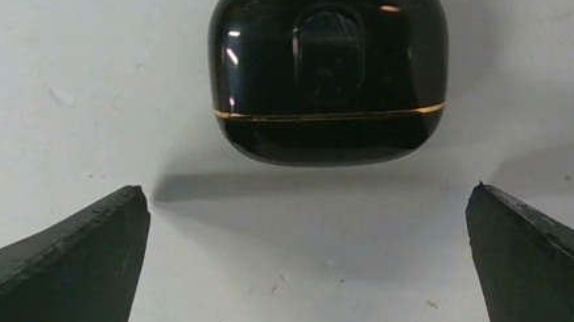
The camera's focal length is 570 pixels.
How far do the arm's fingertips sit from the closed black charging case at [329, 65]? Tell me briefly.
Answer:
About 46 millimetres straight-line.
